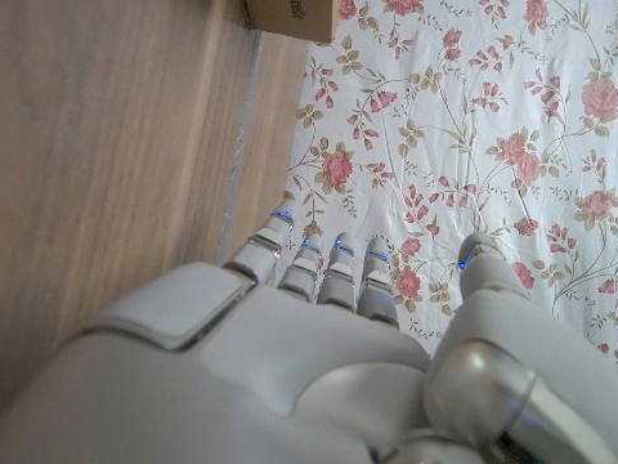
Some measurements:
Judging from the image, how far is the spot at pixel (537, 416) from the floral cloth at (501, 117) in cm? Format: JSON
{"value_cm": 65}
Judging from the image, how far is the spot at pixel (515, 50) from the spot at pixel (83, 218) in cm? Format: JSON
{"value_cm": 74}
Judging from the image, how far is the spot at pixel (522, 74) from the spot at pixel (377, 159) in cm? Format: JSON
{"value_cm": 34}
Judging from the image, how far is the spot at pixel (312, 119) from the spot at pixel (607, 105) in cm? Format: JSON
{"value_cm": 61}
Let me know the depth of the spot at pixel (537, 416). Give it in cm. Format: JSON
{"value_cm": 4}
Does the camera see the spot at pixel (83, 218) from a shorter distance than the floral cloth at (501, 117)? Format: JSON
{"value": true}
